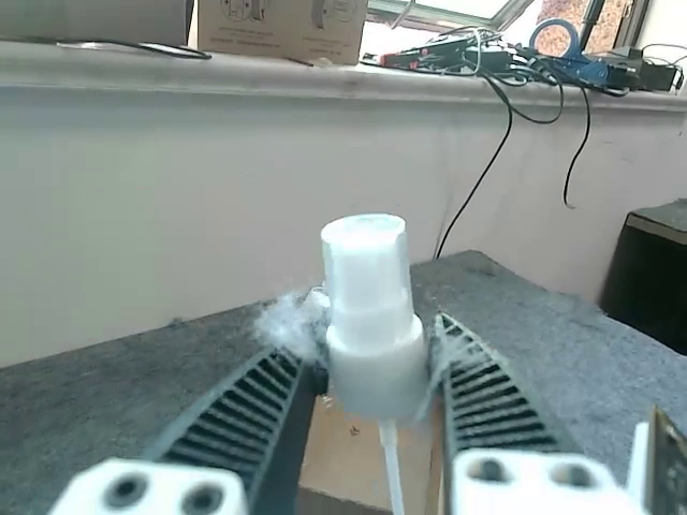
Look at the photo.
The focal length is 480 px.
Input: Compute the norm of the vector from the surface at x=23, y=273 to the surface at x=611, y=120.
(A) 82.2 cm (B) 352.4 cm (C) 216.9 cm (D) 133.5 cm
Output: A
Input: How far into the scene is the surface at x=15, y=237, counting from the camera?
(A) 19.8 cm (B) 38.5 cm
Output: B
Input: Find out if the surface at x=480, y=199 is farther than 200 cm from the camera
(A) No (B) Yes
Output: A
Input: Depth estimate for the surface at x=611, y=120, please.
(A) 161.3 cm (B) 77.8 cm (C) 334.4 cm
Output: B
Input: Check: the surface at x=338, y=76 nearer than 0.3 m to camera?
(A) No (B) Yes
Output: A
